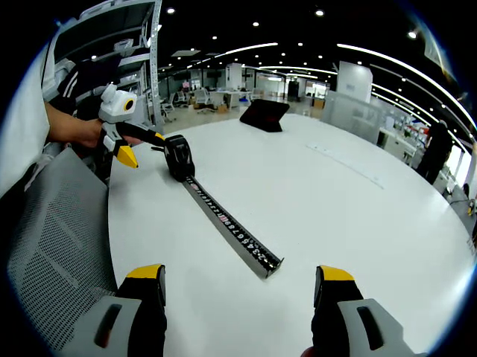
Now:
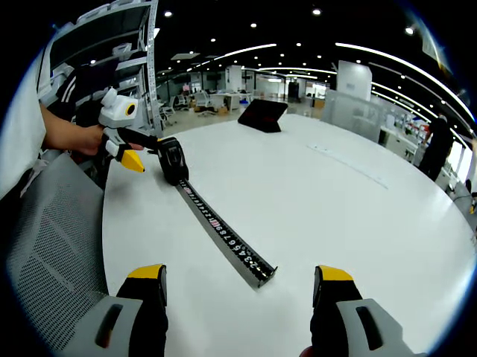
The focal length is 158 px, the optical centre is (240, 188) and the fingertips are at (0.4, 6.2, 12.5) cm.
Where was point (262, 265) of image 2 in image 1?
[269, 256]
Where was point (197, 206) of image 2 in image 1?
[205, 202]
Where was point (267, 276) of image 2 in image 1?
[274, 266]
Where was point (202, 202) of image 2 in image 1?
[209, 198]
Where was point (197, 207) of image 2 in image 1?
[205, 202]
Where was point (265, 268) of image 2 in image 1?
[272, 260]
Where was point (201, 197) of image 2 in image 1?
[208, 193]
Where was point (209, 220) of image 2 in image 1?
[217, 215]
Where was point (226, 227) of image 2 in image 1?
[235, 222]
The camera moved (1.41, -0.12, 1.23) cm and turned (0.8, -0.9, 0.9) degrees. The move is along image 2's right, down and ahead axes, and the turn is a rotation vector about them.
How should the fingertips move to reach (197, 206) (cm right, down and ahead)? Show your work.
In image 1: (205, 202)
Lens distortion: too large to triangulate
Depth ≈ 23.7 cm
Right of the camera ≈ -6.7 cm
Down from the camera ≈ 2.7 cm
Offset = (right, down, depth) − fingertips = (-6.7, 2.7, 23.7) − (0.4, 6.2, 12.5) = (-7.1, -3.5, 11.2) cm
If I closed now, would that point be between the fingertips? no
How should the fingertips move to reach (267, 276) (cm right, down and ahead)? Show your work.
In image 1: (274, 266)
Lens distortion: too large to triangulate
Depth ≈ 14.3 cm
Right of the camera ≈ 2.7 cm
Down from the camera ≈ 9.0 cm
Offset = (right, down, depth) − fingertips = (2.7, 9.0, 14.3) − (0.4, 6.2, 12.5) = (2.3, 2.8, 1.8) cm
If I closed now, would that point be between the fingertips? no
